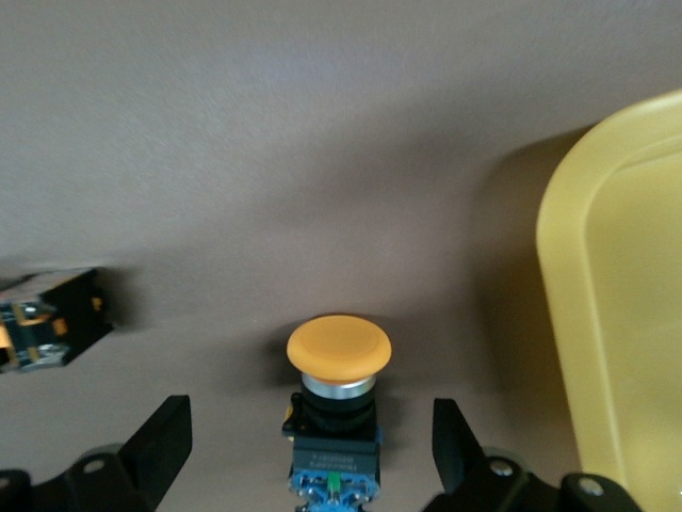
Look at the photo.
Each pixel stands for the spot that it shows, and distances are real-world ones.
Prompt: Distance between the spot at pixel [508, 220] and the spot at pixel [597, 107] please
Response: 4.7 centimeters.

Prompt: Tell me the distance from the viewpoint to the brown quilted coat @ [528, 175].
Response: Not in the image.

Prompt: Find the dark yellow-capped button and give the pixel.
Response: [337, 368]

Prompt: Work out how far the spot at pixel [389, 464] is from the spot at pixel [322, 288].
Response: 8.8 centimeters.

